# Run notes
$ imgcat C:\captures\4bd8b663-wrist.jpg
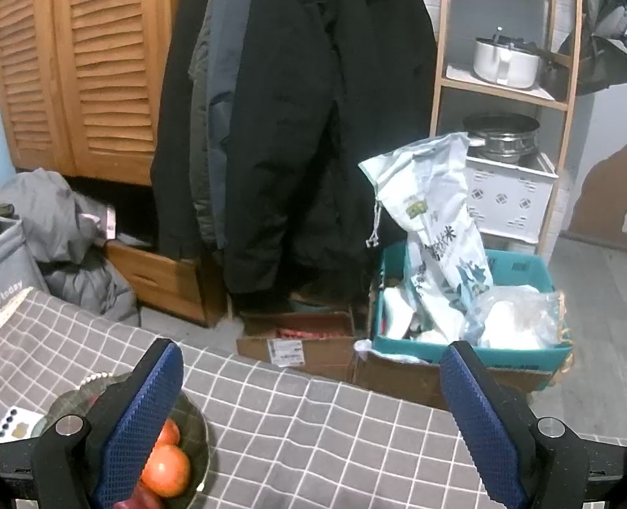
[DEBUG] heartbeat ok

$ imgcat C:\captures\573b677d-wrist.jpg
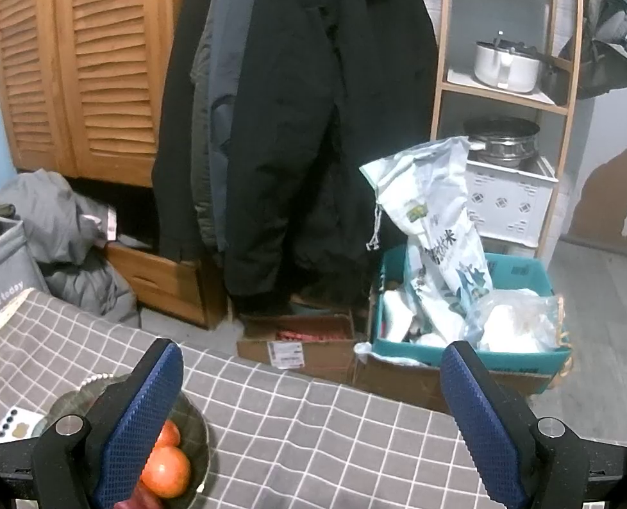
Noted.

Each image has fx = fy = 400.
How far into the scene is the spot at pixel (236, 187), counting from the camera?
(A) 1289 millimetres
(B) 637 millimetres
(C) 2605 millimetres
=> B
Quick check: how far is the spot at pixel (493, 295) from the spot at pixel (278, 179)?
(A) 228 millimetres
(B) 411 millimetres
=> B
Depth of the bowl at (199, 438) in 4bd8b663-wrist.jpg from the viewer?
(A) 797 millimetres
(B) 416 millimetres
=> B
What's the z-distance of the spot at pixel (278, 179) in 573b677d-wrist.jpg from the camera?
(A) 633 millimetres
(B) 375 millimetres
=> A
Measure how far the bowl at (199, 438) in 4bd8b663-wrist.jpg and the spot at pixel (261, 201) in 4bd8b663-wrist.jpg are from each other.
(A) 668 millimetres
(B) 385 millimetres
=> B
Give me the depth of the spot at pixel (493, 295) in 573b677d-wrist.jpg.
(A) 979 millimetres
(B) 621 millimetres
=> B
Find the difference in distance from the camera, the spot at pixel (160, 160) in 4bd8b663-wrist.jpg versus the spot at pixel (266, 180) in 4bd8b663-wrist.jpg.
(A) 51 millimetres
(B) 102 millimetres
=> B
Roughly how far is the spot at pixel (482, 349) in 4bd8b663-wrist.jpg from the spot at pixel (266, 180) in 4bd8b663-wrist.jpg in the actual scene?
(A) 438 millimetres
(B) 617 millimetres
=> A
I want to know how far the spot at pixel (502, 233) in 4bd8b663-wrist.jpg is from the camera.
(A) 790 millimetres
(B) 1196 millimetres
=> A
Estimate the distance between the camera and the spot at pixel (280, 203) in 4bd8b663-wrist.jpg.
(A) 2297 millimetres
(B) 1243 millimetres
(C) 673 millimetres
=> C
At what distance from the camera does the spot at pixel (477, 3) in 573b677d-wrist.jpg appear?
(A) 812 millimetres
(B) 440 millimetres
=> A
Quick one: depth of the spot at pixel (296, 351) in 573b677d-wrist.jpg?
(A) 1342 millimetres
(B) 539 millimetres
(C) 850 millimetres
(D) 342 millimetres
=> C
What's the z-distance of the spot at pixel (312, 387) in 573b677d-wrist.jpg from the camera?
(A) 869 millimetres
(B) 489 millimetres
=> B
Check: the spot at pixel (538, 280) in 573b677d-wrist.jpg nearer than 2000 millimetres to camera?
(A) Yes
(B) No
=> A
